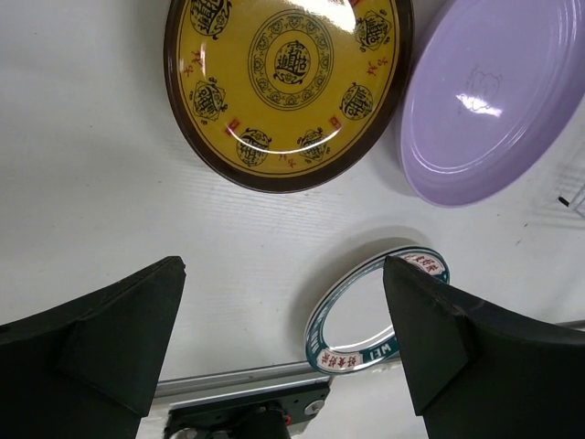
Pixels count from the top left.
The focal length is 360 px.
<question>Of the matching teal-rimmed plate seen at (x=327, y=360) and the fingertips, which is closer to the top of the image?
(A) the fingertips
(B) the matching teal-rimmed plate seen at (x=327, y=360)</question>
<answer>A</answer>
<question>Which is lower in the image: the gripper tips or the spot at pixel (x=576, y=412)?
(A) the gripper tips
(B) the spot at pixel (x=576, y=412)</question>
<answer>B</answer>
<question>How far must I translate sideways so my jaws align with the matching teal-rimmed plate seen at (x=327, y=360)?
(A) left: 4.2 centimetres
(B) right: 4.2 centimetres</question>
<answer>B</answer>
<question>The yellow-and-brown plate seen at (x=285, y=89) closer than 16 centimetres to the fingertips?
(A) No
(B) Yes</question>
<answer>B</answer>
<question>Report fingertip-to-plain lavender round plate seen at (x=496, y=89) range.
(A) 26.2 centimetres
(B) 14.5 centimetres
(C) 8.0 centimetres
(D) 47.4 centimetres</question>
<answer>A</answer>
